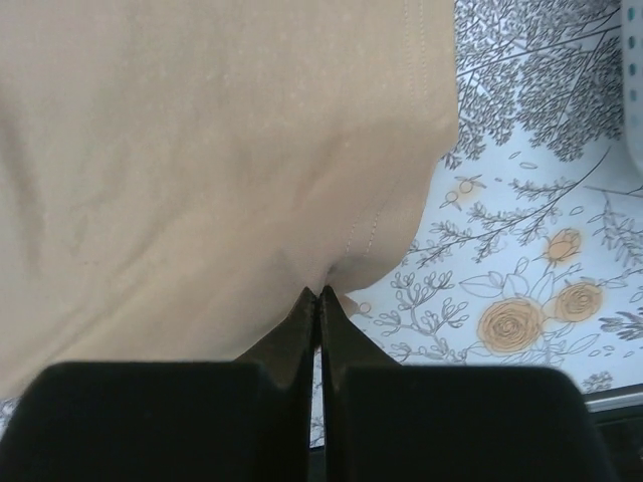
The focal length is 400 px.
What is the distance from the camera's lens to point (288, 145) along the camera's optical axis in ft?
0.642

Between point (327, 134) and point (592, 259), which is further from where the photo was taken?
point (592, 259)

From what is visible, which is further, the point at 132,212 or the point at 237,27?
the point at 132,212

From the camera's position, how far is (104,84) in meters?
0.189

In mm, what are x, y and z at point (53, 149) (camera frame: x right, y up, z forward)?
(-138, 50, 201)

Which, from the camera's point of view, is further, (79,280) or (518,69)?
(79,280)

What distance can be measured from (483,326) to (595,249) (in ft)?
0.246

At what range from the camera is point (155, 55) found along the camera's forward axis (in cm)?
18.4

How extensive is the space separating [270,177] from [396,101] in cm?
7.2

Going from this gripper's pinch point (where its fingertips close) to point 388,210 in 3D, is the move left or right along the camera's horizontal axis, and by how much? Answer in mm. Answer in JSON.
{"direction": "right", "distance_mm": 35}

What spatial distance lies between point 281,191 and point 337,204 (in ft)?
0.098

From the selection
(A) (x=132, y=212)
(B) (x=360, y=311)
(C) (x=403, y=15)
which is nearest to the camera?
(C) (x=403, y=15)

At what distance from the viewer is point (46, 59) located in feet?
0.612

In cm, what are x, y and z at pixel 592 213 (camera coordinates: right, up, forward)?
(14.7, 1.7, 21.2)

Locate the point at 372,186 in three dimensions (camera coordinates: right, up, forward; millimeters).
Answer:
(25, 30, 199)

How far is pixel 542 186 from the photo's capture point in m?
0.207

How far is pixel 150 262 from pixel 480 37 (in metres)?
0.203

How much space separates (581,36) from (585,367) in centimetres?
19.1

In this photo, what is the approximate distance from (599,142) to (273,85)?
166 millimetres

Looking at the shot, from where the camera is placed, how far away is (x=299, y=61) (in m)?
0.185

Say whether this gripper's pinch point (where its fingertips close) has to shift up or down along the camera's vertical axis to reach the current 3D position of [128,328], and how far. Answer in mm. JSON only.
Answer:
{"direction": "down", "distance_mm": 29}

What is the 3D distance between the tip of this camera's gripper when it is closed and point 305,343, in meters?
0.057

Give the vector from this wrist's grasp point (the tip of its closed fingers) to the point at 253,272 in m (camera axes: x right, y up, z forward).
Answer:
(-0.035, 0.005, 0.064)

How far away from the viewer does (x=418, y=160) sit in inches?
7.84

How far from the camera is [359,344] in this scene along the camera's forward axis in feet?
0.296

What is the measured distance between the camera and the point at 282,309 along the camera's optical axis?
8.66 inches

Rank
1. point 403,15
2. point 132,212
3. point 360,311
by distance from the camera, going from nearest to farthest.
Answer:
1. point 403,15
2. point 132,212
3. point 360,311
